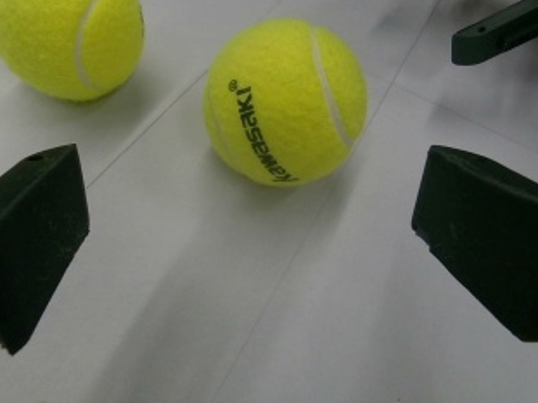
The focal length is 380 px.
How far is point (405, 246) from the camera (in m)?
0.17
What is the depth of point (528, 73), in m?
0.24
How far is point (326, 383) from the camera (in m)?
0.13
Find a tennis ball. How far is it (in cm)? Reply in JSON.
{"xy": [286, 87], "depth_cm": 12.9}
